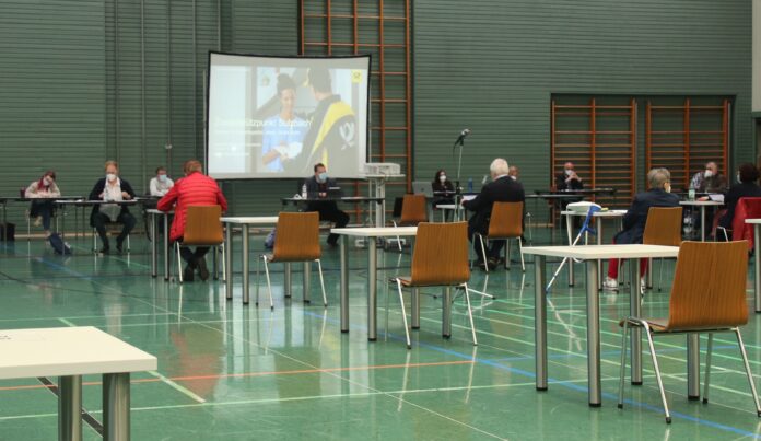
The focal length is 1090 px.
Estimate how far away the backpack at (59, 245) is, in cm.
1374.2
